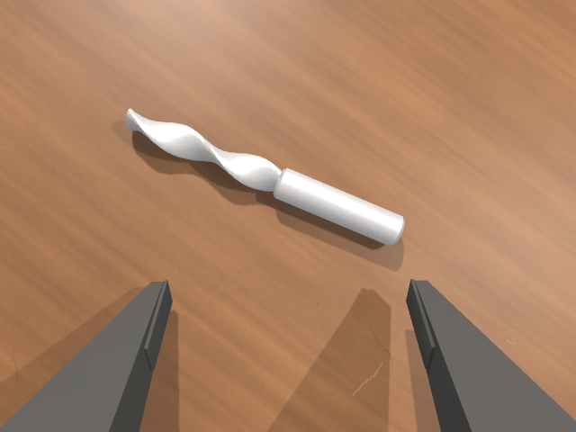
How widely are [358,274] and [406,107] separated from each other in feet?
0.188

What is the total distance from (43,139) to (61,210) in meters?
0.023

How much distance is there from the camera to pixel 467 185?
146 millimetres

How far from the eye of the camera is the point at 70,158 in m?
0.137

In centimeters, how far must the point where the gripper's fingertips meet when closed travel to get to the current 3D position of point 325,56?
7.9

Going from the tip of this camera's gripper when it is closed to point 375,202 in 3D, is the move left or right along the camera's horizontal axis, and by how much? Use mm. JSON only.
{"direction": "right", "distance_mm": 27}

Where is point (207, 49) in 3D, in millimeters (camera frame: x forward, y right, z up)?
(147, -26, 54)

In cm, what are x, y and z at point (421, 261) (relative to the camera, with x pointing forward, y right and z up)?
(14.0, 4.1, -1.4)

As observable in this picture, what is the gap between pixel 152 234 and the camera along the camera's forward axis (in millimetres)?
134

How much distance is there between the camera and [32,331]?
127 mm

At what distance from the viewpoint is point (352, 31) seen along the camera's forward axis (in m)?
0.153

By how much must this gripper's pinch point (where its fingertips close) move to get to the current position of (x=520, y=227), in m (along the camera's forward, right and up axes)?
(0.018, 0.074, 0.017)

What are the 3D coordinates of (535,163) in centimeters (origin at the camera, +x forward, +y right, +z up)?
(14.9, 8.2, 1.7)

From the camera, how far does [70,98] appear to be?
0.140 meters

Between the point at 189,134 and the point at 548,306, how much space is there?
121 mm

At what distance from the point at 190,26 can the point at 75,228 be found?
0.074 meters

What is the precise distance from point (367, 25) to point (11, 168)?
12.2cm

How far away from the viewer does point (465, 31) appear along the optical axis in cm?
15.7

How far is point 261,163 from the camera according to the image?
134 millimetres

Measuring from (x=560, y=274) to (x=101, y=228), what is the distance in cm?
14.2

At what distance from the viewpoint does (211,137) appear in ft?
0.465

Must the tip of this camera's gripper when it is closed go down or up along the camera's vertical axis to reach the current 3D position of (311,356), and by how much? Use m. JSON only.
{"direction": "down", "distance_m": 0.020}
